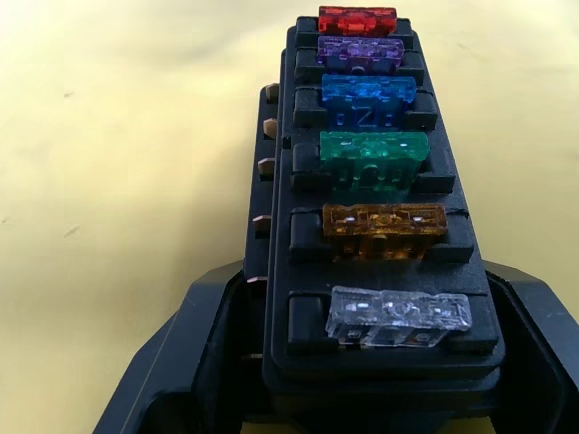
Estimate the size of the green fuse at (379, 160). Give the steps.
Real span ≈ 1.9 cm
Opposite edges: (321, 160), (422, 161)
Apparent span = √((422 − 321)² + (161 − 160)²) = 101 px
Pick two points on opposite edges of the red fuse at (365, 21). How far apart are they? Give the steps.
Real span ≈ 2.2 cm
Opposite edges: (318, 20), (396, 22)
Apparent span = √((396 − 318)² + (22 − 20)²) = 78 px
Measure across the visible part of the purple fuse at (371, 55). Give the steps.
Real span ≈ 2.1 cm
Opposite edges: (318, 54), (401, 57)
Apparent span = √((401 − 318)² + (57 − 54)²) = 83 px
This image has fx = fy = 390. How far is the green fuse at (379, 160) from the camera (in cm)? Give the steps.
Depth = focal length × real span ÷ apparent span = 390 × 1.9 ÷ 101 = 7.3 cm
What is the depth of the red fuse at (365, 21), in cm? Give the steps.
Depth = focal length × real span ÷ apparent span = 390 × 2.2 ÷ 78 = 11.0 cm
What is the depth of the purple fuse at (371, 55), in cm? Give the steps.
Depth = focal length × real span ÷ apparent span = 390 × 2.1 ÷ 83 = 9.9 cm
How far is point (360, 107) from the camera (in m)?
0.090
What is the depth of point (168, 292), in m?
0.100
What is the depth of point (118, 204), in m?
0.117
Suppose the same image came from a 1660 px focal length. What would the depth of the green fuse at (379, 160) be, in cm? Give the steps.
Depth = focal length × real span ÷ apparent span = 1660 × 1.9 ÷ 101 = 31.2 cm
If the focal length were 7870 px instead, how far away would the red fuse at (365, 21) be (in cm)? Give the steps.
Depth = focal length × real span ÷ apparent span = 7870 × 2.2 ÷ 78 = 222.0 cm
